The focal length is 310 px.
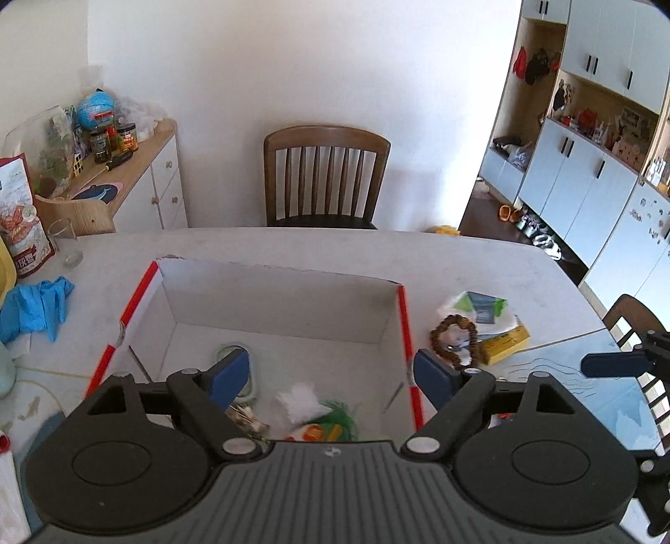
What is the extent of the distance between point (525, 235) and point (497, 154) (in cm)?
88.7

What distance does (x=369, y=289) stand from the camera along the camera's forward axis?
0.335m

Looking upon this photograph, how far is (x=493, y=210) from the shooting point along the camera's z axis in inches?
99.68

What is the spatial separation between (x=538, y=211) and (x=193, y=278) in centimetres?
269.2

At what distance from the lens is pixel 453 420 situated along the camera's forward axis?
6.7cm

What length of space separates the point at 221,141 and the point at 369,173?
57.2 centimetres

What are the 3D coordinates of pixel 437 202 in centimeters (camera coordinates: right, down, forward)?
(50.2, -36.0, 139.6)

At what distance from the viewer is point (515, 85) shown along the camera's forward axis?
2206 millimetres

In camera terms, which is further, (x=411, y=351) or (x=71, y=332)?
(x=71, y=332)

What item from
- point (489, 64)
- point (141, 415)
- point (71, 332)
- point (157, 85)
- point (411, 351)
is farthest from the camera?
point (489, 64)

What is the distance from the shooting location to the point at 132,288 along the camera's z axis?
41.8cm

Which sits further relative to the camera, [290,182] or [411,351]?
[290,182]

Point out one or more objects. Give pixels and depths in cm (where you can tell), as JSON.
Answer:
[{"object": "tissue pack", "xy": [482, 308], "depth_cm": 39.2}, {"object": "brown bead bracelet", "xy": [454, 341]}, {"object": "snack bag", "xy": [19, 214]}, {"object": "wooden chair", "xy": [325, 176], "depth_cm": 114.5}, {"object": "cluttered sideboard", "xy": [138, 176], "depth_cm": 65.0}, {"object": "yellow box", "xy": [505, 343], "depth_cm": 37.4}]

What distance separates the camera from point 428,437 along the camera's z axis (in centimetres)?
6.1

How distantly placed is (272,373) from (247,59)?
3.262 ft

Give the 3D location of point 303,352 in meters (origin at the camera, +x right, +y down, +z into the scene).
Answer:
(-0.034, 0.091, 0.379)

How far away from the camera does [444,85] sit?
0.998m

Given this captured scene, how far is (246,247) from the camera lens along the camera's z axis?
51.7 cm
